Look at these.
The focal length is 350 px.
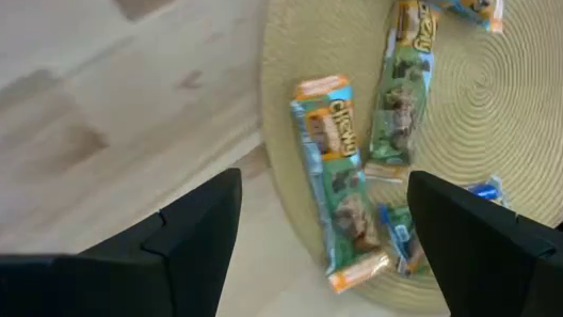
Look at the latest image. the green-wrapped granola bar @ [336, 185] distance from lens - 218 mm
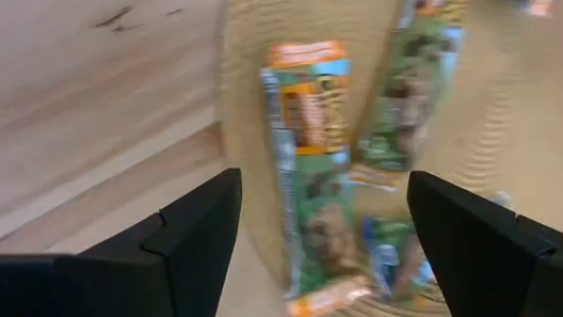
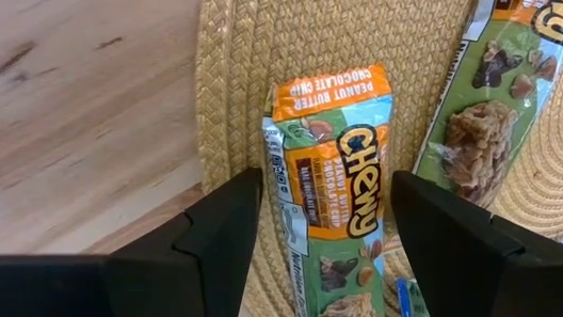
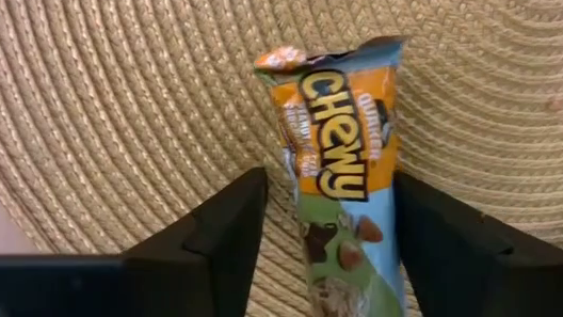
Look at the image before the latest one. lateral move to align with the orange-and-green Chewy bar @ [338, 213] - right 1 mm
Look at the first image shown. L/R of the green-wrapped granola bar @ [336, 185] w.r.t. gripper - right
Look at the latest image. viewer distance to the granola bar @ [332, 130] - 81 mm
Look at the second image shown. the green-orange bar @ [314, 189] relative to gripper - left 4 mm, down 28 mm and forward 48 mm
